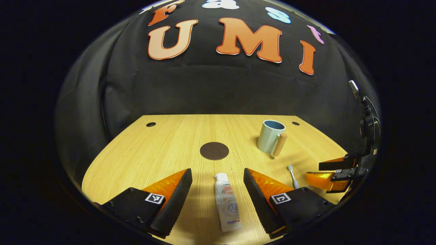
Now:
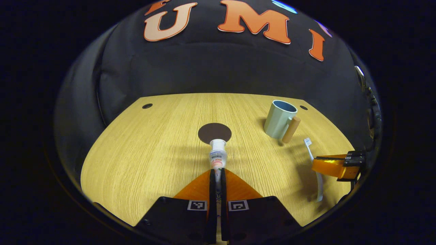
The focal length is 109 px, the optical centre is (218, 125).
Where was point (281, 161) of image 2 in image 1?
[273, 171]
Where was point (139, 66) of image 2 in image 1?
[143, 85]
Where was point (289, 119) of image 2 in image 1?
[278, 136]
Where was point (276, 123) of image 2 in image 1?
[266, 140]
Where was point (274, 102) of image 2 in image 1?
[265, 122]
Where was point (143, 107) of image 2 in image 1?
[147, 125]
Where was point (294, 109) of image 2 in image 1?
[282, 127]
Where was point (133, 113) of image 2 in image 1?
[138, 130]
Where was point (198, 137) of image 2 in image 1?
[200, 153]
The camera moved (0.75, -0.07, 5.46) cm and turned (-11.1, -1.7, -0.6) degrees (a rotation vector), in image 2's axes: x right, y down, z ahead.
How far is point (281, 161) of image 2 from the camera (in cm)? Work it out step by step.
Match in image 1: (273, 171)
Lens distortion: too large to triangulate
Depth by eye ≈ 22.9 cm
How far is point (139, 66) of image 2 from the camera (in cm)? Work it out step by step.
Match in image 1: (143, 85)
Lens distortion: too large to triangulate
Depth by eye ≈ 40.4 cm
